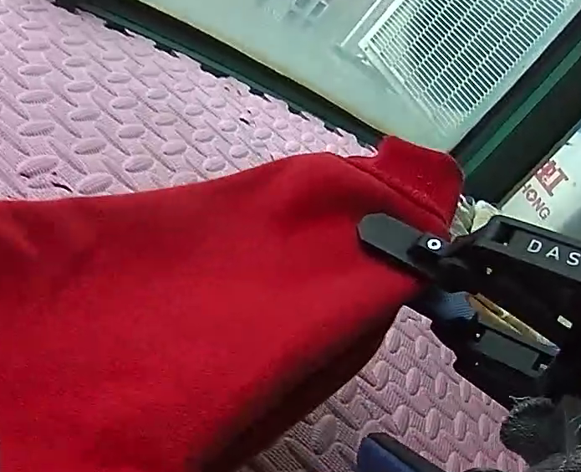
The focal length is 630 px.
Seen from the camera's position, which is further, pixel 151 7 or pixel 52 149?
pixel 151 7

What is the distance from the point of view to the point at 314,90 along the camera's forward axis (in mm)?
772

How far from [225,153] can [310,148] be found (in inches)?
6.49

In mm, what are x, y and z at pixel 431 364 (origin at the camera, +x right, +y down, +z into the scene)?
(115, 99, 481)

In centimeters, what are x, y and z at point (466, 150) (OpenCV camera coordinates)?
(26.4, -12.9, 90.1)

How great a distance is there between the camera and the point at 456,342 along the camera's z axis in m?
0.30

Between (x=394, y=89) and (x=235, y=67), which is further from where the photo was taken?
(x=394, y=89)

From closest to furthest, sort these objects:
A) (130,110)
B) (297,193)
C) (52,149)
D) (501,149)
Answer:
(297,193), (52,149), (130,110), (501,149)

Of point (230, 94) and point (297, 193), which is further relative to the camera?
point (230, 94)

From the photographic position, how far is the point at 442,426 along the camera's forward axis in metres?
0.43

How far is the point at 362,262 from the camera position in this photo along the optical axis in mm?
264

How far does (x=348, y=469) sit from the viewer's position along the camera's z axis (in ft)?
1.06

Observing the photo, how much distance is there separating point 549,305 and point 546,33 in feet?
2.40

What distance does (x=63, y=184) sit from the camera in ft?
1.11

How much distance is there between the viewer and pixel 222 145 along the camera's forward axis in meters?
0.51

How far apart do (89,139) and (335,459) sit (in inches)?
9.92

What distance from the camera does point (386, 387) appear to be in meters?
0.41

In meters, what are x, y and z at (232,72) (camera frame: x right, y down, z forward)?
(-0.060, -0.182, 0.676)

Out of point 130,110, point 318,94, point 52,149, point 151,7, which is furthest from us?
point 318,94

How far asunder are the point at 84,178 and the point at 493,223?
0.24 meters

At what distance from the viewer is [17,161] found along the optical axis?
32.7cm

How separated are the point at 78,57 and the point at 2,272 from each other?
0.989 ft

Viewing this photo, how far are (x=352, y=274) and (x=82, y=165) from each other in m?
0.19
